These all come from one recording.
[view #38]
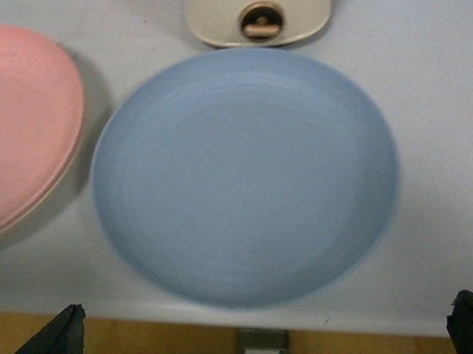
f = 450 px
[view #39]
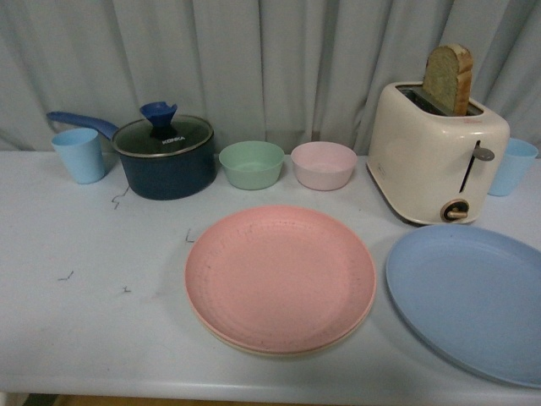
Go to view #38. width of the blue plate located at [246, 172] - 224 millimeters
